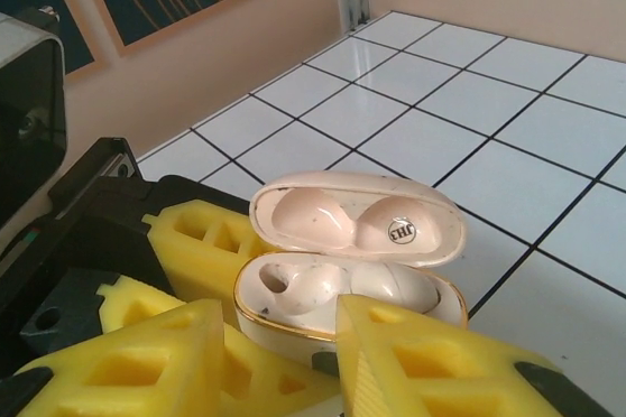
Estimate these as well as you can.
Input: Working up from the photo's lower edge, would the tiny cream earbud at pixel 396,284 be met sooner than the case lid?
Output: Yes
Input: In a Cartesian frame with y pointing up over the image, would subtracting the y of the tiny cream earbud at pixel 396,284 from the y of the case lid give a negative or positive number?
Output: Positive
